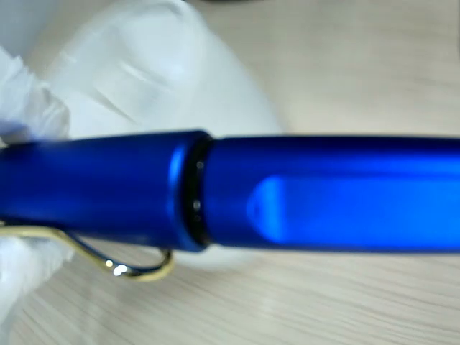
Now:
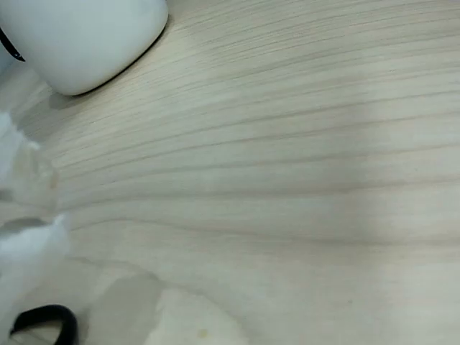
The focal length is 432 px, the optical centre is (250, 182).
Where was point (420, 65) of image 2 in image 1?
out of view
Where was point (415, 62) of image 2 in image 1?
out of view
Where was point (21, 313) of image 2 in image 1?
out of view
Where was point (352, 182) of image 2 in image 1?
out of view
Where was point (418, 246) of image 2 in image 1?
out of view
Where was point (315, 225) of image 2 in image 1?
out of view
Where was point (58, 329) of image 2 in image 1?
out of view
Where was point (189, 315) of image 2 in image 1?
out of view
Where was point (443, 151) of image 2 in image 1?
out of view
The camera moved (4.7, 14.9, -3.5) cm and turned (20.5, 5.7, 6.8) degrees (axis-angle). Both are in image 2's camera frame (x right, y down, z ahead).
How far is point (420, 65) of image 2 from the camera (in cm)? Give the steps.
In image 1: out of view, so can't triangulate
Depth ≈ 9.7 cm
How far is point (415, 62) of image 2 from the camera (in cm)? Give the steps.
In image 1: out of view, so can't triangulate
Depth ≈ 9.9 cm
